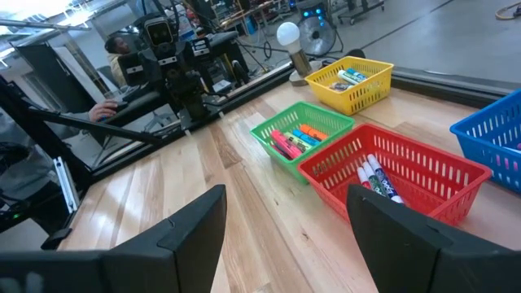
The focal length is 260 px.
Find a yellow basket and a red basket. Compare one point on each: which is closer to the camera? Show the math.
Yellow basket: at (348, 101), depth ≈ 45.9 cm
Red basket: at (436, 179), depth ≈ 26.8 cm
Compare the depths: 26.8 < 45.9
Answer: red basket
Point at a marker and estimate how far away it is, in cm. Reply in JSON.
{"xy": [389, 190], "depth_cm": 29.2}
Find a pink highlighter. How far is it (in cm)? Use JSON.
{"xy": [291, 150], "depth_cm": 40.9}
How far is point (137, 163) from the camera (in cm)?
71.7
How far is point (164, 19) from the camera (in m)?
0.532
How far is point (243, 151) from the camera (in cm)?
53.3
